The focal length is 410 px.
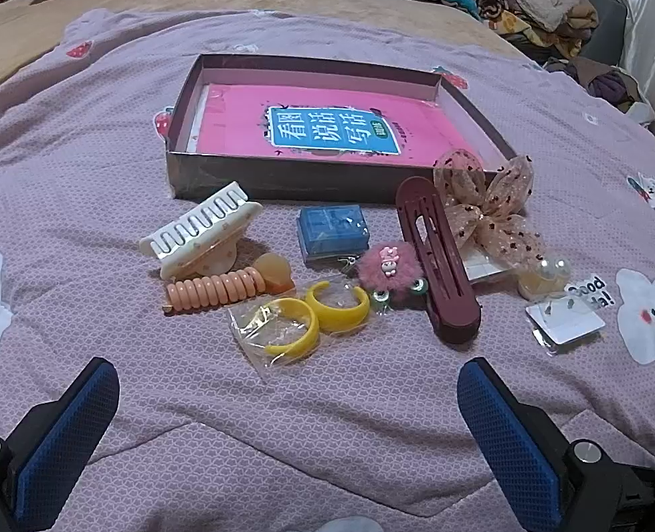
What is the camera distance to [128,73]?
41.2 centimetres

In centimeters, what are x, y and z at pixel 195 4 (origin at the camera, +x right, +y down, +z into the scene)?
(-28.0, -58.4, 75.0)

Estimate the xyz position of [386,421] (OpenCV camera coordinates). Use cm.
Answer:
(3.1, 7.9, 19.9)

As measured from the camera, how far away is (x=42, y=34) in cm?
60.0

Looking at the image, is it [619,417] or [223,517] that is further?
[619,417]

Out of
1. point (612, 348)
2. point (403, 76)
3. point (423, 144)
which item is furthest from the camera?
point (403, 76)

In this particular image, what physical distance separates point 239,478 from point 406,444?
0.281ft

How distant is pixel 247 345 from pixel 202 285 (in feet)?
0.15

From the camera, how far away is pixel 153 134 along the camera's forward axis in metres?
0.35

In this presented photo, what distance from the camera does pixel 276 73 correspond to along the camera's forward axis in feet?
1.46

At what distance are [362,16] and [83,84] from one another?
26.31 inches

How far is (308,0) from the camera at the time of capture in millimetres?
872

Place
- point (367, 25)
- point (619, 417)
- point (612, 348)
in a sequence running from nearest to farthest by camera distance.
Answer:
point (619, 417) → point (612, 348) → point (367, 25)

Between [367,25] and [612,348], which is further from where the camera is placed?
[367,25]

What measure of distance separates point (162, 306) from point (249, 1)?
848 millimetres

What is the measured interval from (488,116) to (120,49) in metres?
0.52

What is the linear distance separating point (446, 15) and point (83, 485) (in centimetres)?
130.1

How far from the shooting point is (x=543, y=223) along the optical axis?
0.35m

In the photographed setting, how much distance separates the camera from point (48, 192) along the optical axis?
271 mm

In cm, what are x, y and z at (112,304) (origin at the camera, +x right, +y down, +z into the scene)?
(-12.7, 2.4, 22.2)

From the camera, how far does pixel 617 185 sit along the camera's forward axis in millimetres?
447

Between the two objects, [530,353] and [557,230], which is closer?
[530,353]

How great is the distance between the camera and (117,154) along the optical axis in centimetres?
31.8
